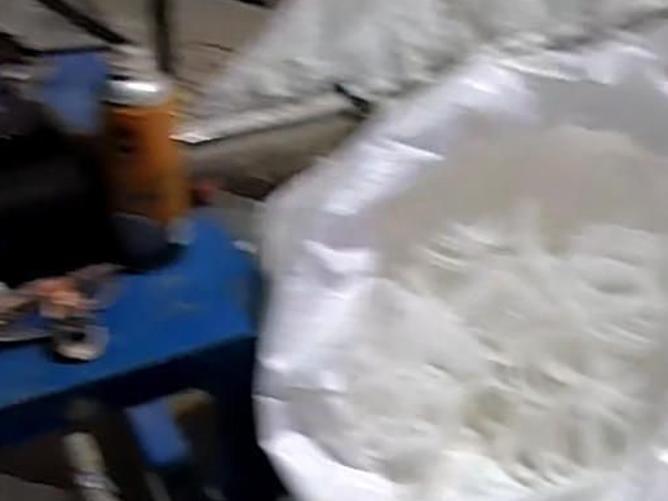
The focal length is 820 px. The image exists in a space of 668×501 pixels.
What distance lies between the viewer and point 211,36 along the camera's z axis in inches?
111.77

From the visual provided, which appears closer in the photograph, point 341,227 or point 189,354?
point 341,227

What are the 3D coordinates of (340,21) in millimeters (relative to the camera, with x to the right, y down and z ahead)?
(6, -267, 992)

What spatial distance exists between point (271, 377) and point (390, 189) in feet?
0.495

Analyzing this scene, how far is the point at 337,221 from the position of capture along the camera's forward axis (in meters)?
0.549

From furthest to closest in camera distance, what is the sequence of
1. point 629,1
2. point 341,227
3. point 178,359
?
point 629,1
point 178,359
point 341,227

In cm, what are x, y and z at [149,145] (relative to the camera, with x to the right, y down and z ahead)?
(-14.7, -8.3, 65.0)

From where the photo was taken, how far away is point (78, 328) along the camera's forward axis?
23.63 inches

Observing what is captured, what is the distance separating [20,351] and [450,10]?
0.606m

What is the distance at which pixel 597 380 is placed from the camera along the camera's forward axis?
1.923 ft

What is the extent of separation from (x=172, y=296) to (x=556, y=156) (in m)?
0.319

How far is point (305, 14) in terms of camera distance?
40.90 inches

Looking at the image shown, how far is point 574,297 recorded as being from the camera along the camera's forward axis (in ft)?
2.041

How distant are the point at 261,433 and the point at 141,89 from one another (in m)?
0.280

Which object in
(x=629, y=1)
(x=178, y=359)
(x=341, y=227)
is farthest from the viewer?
(x=629, y=1)

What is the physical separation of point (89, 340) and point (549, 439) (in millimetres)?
347

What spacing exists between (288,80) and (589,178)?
42.5 centimetres

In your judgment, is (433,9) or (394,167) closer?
(394,167)

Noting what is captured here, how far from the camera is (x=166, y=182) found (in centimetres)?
67.4

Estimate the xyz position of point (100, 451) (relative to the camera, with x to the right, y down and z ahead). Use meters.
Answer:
(-0.391, 0.336, 1.323)

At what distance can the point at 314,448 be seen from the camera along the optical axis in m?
0.538

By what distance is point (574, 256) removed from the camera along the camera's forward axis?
0.627 metres
